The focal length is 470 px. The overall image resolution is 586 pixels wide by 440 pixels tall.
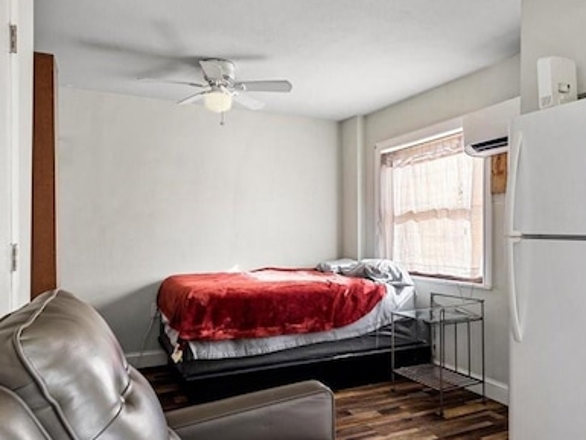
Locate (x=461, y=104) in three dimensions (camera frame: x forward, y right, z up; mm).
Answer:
(3616, 1325, 902)

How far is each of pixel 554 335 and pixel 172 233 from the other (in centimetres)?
350

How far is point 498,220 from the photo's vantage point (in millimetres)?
3255

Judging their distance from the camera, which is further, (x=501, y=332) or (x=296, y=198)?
(x=296, y=198)

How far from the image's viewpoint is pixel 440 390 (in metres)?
3.09

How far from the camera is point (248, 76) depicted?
12.4ft

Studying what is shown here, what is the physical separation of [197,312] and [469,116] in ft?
7.45

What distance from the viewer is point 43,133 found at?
2.12 m

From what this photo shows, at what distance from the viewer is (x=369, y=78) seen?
3.71 meters

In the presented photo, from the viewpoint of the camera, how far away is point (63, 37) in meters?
3.05

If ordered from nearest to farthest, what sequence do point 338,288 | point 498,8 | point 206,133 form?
1. point 498,8
2. point 338,288
3. point 206,133

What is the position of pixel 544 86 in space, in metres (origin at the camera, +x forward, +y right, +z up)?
(1.99, 1.09, 0.58)

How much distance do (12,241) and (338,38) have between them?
2186 millimetres

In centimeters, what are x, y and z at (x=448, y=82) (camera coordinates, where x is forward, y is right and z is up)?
(375, 126, 110)

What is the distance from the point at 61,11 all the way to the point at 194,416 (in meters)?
2.36

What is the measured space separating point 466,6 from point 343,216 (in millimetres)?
2936

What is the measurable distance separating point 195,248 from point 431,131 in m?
2.43

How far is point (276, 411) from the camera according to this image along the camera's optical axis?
58.5 inches

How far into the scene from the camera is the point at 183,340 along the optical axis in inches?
126

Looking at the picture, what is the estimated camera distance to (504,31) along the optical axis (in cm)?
279

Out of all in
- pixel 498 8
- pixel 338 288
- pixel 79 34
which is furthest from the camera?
pixel 338 288

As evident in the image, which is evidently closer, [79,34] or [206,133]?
[79,34]
